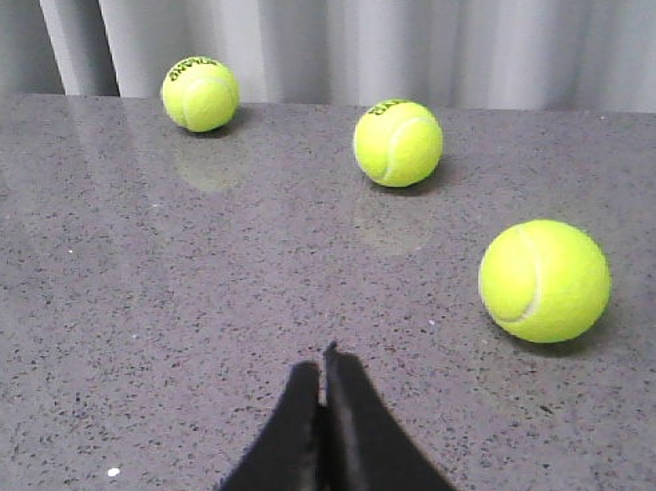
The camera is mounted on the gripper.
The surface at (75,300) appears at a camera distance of 16.5 inches.
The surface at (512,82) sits 24.8 inches from the camera.
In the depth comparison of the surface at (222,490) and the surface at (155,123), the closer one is the surface at (222,490).
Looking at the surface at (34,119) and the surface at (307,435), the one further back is the surface at (34,119).
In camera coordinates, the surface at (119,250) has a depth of 18.2 inches.
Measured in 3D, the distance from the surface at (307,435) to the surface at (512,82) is 23.5 inches.
